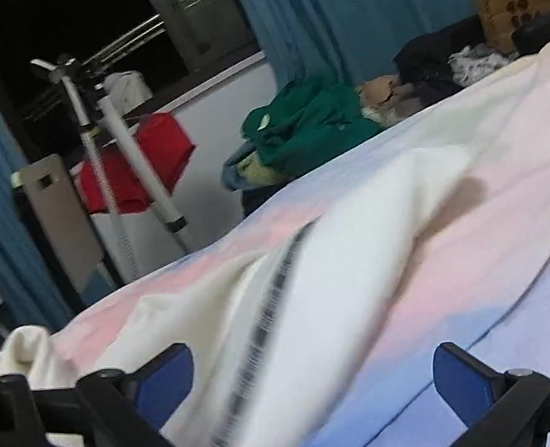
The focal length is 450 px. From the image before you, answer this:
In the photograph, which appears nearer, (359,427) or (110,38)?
(359,427)

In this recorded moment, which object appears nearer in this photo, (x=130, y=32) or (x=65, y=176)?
(x=65, y=176)

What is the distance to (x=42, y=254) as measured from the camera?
987mm

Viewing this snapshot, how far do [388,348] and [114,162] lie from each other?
1.177 metres

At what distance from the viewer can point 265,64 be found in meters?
1.656

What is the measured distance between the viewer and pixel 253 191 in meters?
1.499

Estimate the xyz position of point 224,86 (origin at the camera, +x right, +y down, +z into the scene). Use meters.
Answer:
(-0.200, -0.524, 1.665)

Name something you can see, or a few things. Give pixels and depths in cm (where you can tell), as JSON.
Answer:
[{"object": "chair", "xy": [63, 225], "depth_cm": 111.2}, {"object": "white tripod", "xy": [128, 142], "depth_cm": 112.4}, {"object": "garment", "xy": [355, 255]}, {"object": "paper bag", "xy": [515, 3], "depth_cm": 134.9}]

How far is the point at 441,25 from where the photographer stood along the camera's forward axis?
62.80 inches

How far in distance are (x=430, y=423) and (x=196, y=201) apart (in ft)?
5.176

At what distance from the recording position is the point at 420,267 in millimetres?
372

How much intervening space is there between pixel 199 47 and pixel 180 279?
54.75 inches

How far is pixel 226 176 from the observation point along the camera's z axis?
152.3 cm

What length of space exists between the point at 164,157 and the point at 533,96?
1081 mm

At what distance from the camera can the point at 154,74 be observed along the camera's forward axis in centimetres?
186.9

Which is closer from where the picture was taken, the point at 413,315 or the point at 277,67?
the point at 413,315

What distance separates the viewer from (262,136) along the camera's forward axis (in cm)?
133.3

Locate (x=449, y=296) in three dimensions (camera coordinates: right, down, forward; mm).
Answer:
(133, 56, 324)
